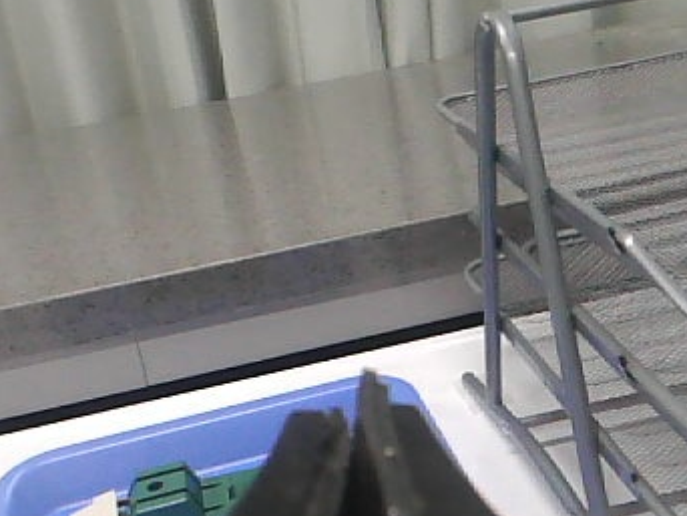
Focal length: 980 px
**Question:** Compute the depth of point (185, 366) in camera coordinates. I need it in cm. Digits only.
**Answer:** 74.1

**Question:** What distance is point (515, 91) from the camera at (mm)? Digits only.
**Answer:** 438

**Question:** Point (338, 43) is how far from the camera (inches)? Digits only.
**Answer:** 51.7

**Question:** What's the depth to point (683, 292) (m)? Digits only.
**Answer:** 0.363

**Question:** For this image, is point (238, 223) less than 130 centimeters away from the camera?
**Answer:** yes

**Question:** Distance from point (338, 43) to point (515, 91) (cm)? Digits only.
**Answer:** 90.3

